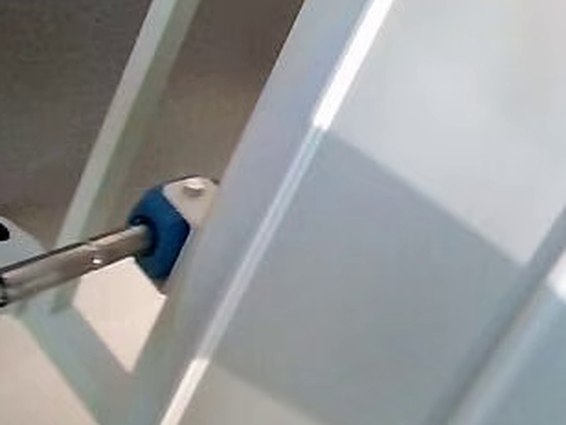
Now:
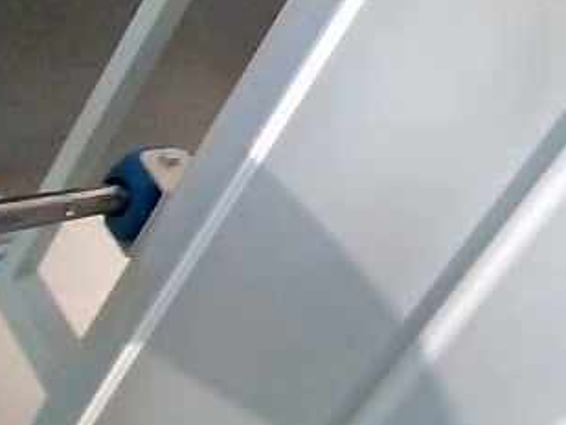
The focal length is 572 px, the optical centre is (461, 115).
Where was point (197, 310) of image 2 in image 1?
[244, 353]
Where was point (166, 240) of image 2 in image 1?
[202, 281]
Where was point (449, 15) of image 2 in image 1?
[481, 22]
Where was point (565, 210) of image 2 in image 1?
out of view
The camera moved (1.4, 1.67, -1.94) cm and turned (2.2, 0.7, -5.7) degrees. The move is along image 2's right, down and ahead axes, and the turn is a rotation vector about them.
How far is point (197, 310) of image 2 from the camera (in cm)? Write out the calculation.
Match in image 1: (244, 353)
Lens distortion: small
Corrected for the turn = (244, 353) rotated by (-2.2, -0.7, 5.7) degrees = (208, 357)
Shift in y = 357 − 310 = 47 px
Pixels from centre = 357 − 115 = 242 px
Depth = (focal length × move down − pixels from centre × move ahead) / shift = (572 × 1.67 − 242 × (-1.94)) / 47 = (955.24 − (-469.48)) / 47 = 1424.72 / 47 = 30.3 cm
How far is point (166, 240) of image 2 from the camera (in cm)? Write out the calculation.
Match in image 1: (202, 281)
Lens distortion: small
Corrected for the turn = (202, 281) rotated by (-2.2, -0.7, 5.7) degrees = (174, 279)
Shift in y = 279 − 240 = 39 px
Pixels from centre = 279 − 115 = 164 px
Depth = (focal length × move down − pixels from centre × move ahead) / shift = (572 × 1.67 − 164 × (-1.94)) / 39 = (955.24 − (-318.16)) / 39 = 1273.4 / 39 = 32.7 cm
